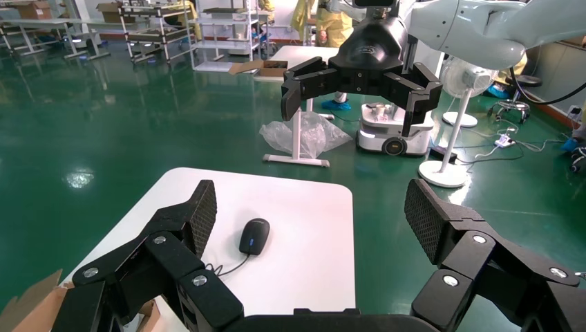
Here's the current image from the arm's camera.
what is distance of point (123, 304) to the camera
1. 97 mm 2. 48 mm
1.
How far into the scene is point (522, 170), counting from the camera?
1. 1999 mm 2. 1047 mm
1.
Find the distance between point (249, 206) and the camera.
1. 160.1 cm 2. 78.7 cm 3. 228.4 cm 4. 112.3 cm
2.
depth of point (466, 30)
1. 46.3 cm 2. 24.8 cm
1.
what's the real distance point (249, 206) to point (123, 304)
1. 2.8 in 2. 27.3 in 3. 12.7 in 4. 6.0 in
2.
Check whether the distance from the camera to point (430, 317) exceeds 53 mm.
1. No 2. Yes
2.
